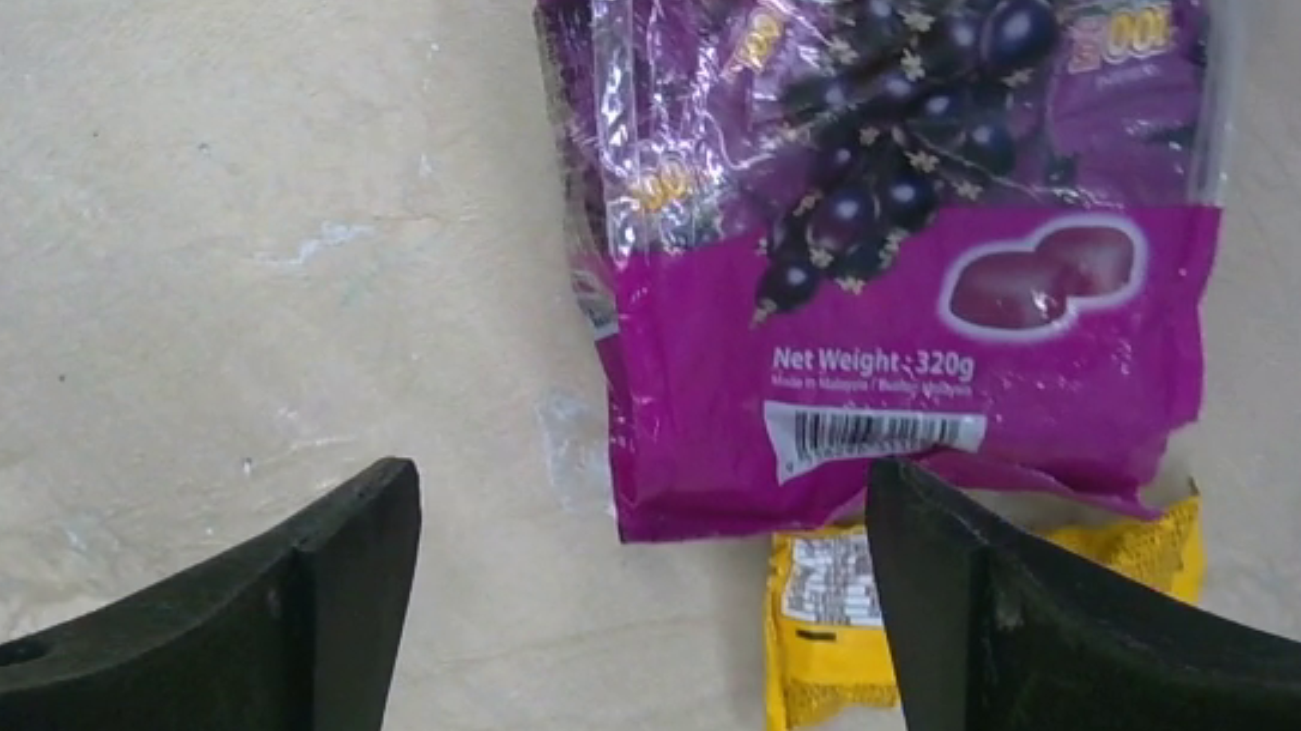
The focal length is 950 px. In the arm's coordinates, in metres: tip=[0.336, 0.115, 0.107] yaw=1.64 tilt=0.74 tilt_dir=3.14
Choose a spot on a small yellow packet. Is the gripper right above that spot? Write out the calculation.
Small yellow packet: at (827, 648)
Spot straight below the gripper: (632, 427)
Offset right in the image: about 0.050 m
Offset up in the image: about -0.066 m
Image right, in the arm's axes = (cos(yaw), sin(yaw)) = (cos(1.64), sin(1.64)) = (-0.069, 0.998)
Image up, in the arm's axes = (-sin(yaw), cos(yaw)) = (-0.998, -0.069)
Move = offset right * image right + offset up * image up = 0.050 * (-0.069, 0.998) + (-0.066) * (-0.998, -0.069) = (0.062, 0.054) m
Goal = tip + move = (0.336, 0.115) + (0.062, 0.054) = (0.398, 0.169) m
Distance to move = sqrt(0.062^2 + 0.054^2) = 0.082 m
Lined up (within 0.02 m)? 0.082 >= 0.02, so no
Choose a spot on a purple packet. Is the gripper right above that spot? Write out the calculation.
Purple packet: at (890, 68)
Spot straight below the gripper: (632, 427)
Offset right in the image: about 0.047 m
Offset up in the image: about 0.067 m
Image right, in the arm's axes = (cos(yaw), sin(yaw)) = (cos(1.64), sin(1.64)) = (-0.069, 0.998)
Image up, in the arm's axes = (-sin(yaw), cos(yaw)) = (-0.998, -0.069)
Move = offset right * image right + offset up * image up = 0.047 * (-0.069, 0.998) + 0.067 * (-0.998, -0.069) = (-0.070, 0.042) m
Goal = tip + move = (0.336, 0.115) + (-0.070, 0.042) = (0.266, 0.157) m
Distance to move = sqrt((-0.070)^2 + 0.042^2) = 0.082 m
Lined up (within 0.02 m)? 0.082 >= 0.02, so no
